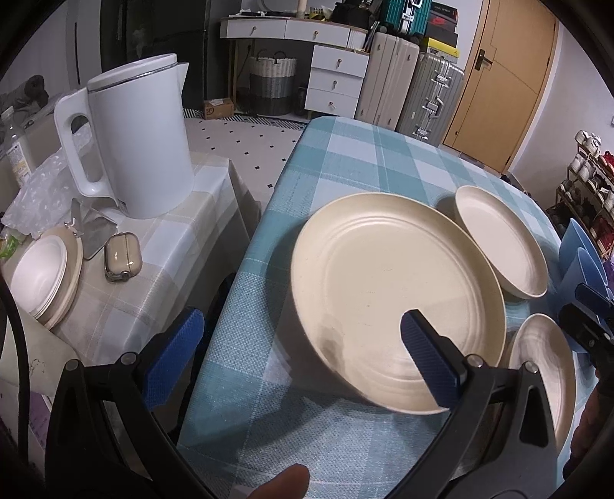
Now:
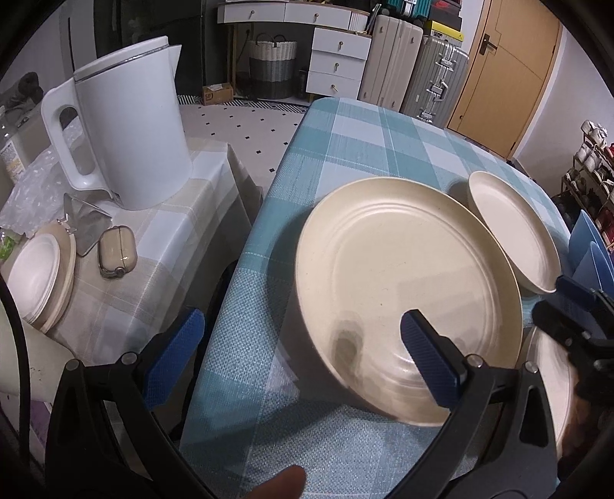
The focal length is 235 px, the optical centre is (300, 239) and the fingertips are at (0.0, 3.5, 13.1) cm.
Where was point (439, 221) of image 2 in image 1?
[425, 233]
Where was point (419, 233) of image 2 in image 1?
[406, 244]
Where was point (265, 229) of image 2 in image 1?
[264, 238]
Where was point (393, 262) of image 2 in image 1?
[380, 269]
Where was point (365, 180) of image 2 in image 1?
[357, 195]
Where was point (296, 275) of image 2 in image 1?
[292, 279]
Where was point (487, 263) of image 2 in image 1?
[472, 271]
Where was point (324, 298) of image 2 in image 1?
[317, 299]
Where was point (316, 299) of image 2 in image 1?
[310, 300]
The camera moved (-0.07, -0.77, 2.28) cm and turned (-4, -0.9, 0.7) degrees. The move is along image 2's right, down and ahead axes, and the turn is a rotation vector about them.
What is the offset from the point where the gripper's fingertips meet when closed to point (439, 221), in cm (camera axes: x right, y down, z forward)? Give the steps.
Match in image 1: (425, 233)
Lens distortion: too large to triangulate
Estimated depth ≈ 23.1 cm
Right of the camera ≈ 15.7 cm
Down from the camera ≈ -2.0 cm
From the fingertips = (right, down, depth) - fingertips = (15.7, -2.0, 23.1) - (0.0, 3.5, 13.1) = (15.7, -5.5, 10.0) cm
Between the fingers? no
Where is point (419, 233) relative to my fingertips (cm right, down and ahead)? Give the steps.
Match in image 1: (406, 244)
Lens distortion: small
Corrected for the turn = (406, 244) rotated by (4, 0.9, -0.7) degrees = (411, 226)
Parallax in x = 411 - 419 = -8 px, too small to triangulate
Estimated depth ≈ 22.1 cm
Right of the camera ≈ 12.4 cm
Down from the camera ≈ -0.6 cm
From the fingertips = (right, down, depth) - fingertips = (12.4, -0.6, 22.1) - (0.0, 3.5, 13.1) = (12.4, -4.1, 9.0) cm
Between the fingers? no
